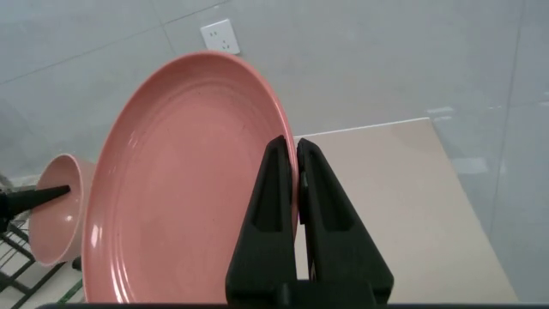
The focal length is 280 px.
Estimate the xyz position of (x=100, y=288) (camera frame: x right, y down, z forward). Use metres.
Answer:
(-0.101, 0.079, 0.165)

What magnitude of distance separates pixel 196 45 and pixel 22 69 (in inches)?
25.35

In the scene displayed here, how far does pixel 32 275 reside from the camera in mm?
646

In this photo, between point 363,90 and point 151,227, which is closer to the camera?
point 151,227

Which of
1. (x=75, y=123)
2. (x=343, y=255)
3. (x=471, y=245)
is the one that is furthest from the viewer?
(x=75, y=123)

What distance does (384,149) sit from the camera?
63.8 cm

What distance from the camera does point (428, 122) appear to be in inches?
26.63

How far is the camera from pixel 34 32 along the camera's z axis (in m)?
0.797

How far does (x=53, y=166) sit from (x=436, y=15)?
74.1cm

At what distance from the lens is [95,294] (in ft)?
0.533

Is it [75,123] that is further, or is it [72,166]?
[75,123]

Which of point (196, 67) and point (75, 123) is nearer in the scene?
point (196, 67)

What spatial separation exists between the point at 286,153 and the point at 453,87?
0.692m

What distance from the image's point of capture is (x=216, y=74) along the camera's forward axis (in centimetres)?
15.4

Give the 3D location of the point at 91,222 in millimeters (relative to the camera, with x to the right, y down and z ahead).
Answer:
(-115, 43, 178)

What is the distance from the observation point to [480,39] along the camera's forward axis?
57.1 centimetres

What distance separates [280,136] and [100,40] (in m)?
0.859

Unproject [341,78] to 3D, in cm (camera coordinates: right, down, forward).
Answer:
(17.4, -18.9, 68.7)

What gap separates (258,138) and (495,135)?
0.790 meters

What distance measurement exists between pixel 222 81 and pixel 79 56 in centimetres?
88.6

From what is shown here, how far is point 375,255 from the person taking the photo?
0.070m

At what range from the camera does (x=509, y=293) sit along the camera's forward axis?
12.90 inches

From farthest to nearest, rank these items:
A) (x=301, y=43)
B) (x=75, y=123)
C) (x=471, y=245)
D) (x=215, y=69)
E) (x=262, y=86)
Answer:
(x=75, y=123), (x=301, y=43), (x=471, y=245), (x=215, y=69), (x=262, y=86)
